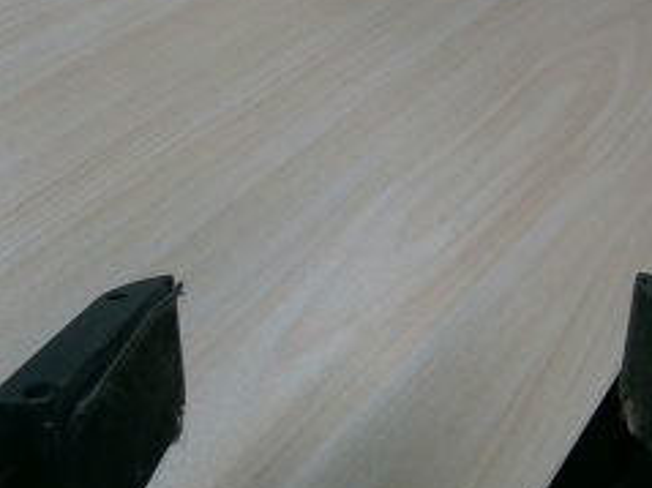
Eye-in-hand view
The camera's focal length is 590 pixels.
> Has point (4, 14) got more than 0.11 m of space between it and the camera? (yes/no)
Yes
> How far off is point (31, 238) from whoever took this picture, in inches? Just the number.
6.3
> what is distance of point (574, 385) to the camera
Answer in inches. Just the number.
5.7
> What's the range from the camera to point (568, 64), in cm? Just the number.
21.9
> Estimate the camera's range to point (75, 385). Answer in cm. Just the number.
6.8
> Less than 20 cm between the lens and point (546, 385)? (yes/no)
Yes
